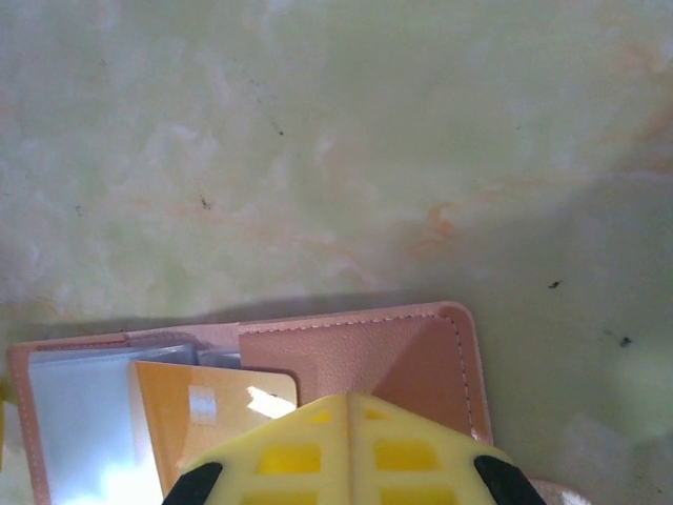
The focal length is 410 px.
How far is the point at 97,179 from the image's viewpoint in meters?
0.13

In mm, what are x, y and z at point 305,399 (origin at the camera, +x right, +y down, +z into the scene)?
(-9, 38, 107)

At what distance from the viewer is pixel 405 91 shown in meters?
0.09

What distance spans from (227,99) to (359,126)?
0.04m

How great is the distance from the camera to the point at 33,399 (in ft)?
0.49

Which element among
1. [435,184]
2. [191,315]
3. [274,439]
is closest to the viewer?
[274,439]

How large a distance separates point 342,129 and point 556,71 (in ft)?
0.16

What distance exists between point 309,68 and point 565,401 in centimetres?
9.7

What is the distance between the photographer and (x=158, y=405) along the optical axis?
0.12m

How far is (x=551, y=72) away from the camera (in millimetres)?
83

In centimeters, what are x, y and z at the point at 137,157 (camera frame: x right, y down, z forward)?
(-6.2, -3.0, 12.5)

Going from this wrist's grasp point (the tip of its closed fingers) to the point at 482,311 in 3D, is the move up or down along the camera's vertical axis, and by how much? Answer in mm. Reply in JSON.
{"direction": "up", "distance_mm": 23}

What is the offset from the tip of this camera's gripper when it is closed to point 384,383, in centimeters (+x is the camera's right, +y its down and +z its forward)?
(0.9, -0.5, 0.6)

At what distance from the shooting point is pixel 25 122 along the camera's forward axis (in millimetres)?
144

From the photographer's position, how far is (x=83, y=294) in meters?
0.14

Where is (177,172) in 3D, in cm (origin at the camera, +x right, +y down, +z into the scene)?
(-4.8, -2.4, 12.0)

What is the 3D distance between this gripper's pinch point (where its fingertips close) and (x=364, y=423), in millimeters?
18

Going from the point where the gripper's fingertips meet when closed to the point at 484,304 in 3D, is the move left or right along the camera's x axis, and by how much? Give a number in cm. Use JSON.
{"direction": "right", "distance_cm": 3.0}

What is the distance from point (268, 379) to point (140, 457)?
0.06m

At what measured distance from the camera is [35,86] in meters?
0.14

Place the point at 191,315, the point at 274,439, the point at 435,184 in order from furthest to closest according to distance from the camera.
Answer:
the point at 191,315
the point at 435,184
the point at 274,439

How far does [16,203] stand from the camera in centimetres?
14.8

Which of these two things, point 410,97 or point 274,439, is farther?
point 410,97

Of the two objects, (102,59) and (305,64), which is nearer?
(305,64)

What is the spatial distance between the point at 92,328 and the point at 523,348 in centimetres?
13.4

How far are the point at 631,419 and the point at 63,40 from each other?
0.19 metres
